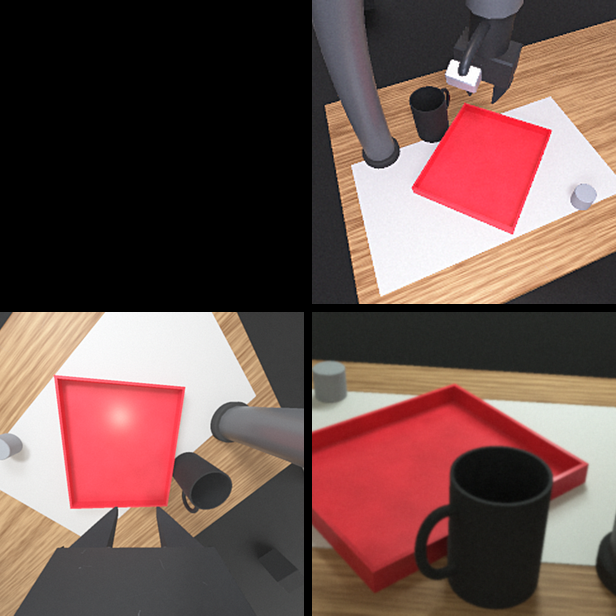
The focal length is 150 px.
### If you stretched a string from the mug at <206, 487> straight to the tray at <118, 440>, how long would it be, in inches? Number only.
8.9

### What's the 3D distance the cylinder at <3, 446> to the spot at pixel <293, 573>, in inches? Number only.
98.0

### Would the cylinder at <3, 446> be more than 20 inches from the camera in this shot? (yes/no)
No.

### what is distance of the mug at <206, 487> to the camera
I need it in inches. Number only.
14.3

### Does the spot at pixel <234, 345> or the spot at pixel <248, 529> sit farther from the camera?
spot at pixel <248, 529>

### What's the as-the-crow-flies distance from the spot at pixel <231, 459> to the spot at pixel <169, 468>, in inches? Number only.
6.7

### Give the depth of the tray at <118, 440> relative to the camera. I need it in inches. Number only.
13.2

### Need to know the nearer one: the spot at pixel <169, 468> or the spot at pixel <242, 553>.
spot at pixel <169, 468>

